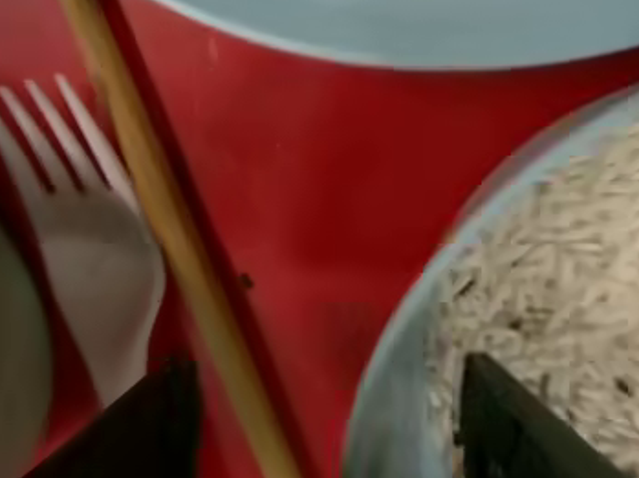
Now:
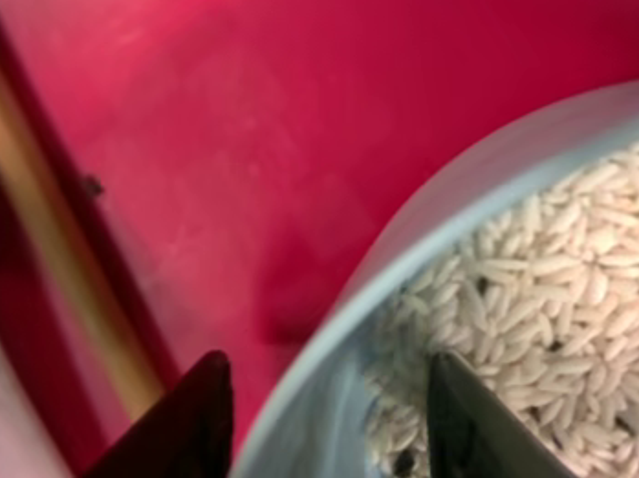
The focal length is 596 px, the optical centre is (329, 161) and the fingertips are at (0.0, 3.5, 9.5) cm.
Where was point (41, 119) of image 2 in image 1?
[208, 231]
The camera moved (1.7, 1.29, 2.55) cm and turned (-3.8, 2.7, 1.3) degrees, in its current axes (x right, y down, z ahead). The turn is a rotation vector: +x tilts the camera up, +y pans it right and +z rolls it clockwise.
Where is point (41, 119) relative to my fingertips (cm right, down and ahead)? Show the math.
Match in image 1: (208, 231)
Lens distortion: small
Corrected for the turn = (208, 231) rotated by (3.8, -2.7, -1.3) degrees = (180, 195)
Disparity in x = 180 - 41 = 139 px
Pixels from centre = 180 - 329 = -149 px
Depth = (focal length · move right - pixels from centre · move ahead) / disparity = (596 · 1.7 - (-149) · 2.55) / 139 = (1013.2 - (-379.95)) / 139 = 1393.15 / 139 = 10.0 cm
Right of the camera = (x - centre x) · depth / focal length = (41 - 329) · 10.0 / 596 = -4.8 cm
Down from the camera = (y - centre y) · depth / focal length = (119 - 161) · 10.0 / 596 = -0.7 cm
Offset = (right, down, depth) - fingertips = (-4.8, -0.7, 10.0) - (0.0, 3.5, 9.5) = (-4.8, -4.2, 0.5) cm
Would the fingertips close on that exact spot? no
